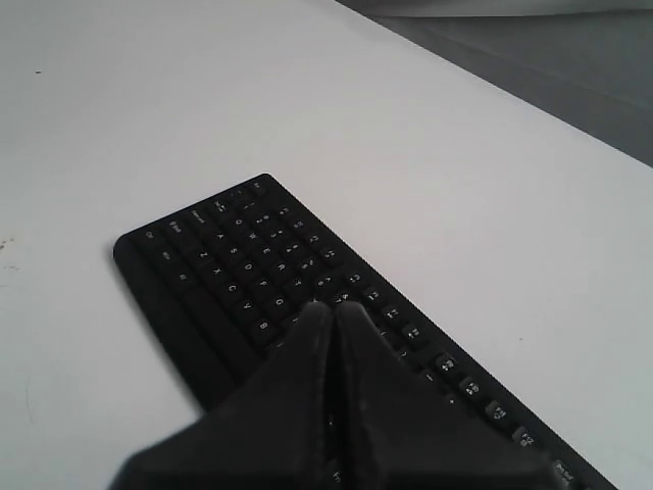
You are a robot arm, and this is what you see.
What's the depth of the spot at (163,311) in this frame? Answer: 33.1 centimeters
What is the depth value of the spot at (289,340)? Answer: 9.5 centimeters
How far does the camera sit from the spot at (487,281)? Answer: 39.9 centimeters
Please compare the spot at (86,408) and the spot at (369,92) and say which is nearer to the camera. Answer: The spot at (86,408)
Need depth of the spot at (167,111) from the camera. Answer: 52.1 centimeters
